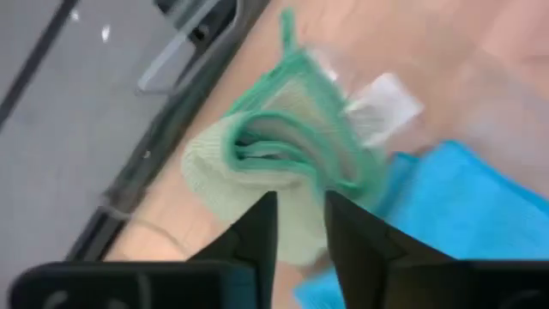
Please say whether the folded pale green towel @ (x=274, y=163) lies to the right of the robot's hand. Return a boolean.
Answer: False
Give the along-axis distance from the fingertip plane to the folded pale green towel @ (x=274, y=163). (in centimeters) Number only.
Answer: 2
Along the tool's up/down axis, how far is the folded pale green towel @ (x=274, y=163) from the gripper's pointing line (centimeters)? Number only. Use signs: + is down.
Answer: -1
